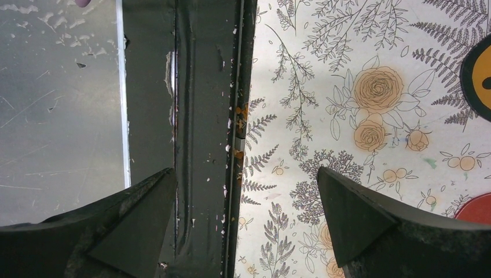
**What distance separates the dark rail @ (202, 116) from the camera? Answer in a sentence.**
Looking through the camera, the dark rail @ (202, 116) is about 260 mm away.

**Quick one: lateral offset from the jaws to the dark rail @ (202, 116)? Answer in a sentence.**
Lining my fingers up with the dark rail @ (202, 116) takes a sideways move of 46 mm left.

